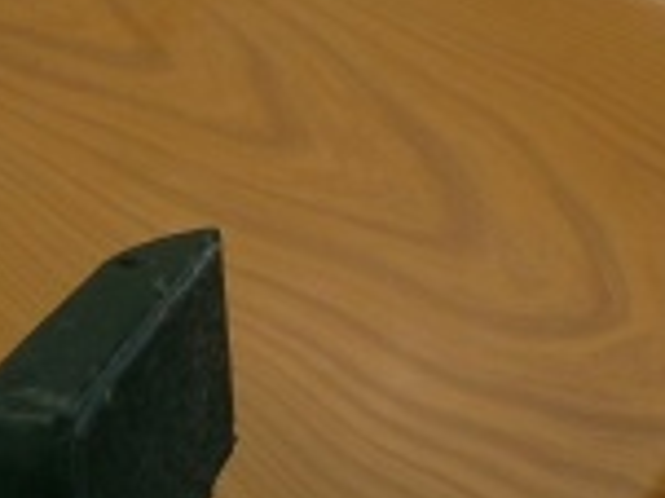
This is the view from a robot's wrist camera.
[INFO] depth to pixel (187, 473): 8.9 centimeters
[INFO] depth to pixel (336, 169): 23.8 centimeters
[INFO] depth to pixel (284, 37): 28.1 centimeters
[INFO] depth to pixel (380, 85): 26.4 centimeters
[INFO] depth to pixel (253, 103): 25.9 centimeters
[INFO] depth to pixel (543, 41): 27.8 centimeters
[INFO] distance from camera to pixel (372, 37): 28.1 centimeters
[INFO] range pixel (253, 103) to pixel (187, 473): 18.1 centimeters
